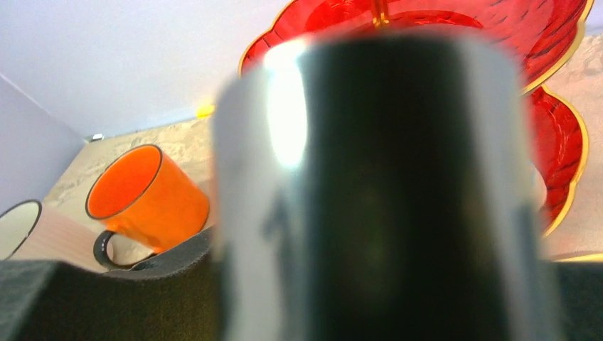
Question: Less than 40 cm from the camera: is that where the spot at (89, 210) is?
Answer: yes

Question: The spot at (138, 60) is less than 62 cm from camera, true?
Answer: yes

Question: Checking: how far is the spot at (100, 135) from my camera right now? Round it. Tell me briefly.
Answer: From the lens, the spot at (100, 135) is about 62 cm away.

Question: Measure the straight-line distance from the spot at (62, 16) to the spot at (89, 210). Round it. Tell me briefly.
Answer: The Euclidean distance from the spot at (62, 16) to the spot at (89, 210) measures 32 cm.

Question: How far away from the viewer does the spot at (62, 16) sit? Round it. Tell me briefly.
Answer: From the viewpoint of this photo, the spot at (62, 16) is 42 cm away.

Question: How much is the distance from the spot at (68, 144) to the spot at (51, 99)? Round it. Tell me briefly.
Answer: The distance from the spot at (68, 144) to the spot at (51, 99) is 9 cm.

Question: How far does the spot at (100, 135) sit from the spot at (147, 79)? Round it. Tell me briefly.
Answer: Going straight from the spot at (147, 79) to the spot at (100, 135) covers 22 cm.

